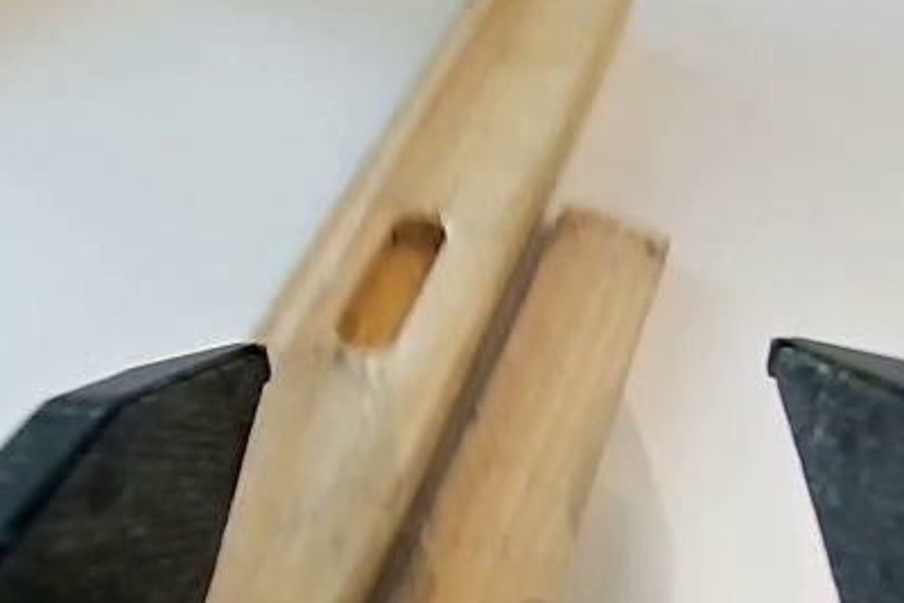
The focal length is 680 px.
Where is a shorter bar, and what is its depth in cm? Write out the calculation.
Location: (534, 416)
Edges: (417, 504), (563, 566)
Size in the image = sqrt((563 - 417)^2 + (566 - 504)^2) = 159 px
True size: about 2.3 cm
Distance from the camera = focal length * true size / size in the image = 680 * 2.3 / 159 = 9.8 cm
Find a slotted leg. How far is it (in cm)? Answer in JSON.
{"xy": [487, 102], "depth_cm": 13.3}
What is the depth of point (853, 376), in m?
0.079
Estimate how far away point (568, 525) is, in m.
0.100
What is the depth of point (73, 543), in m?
0.060
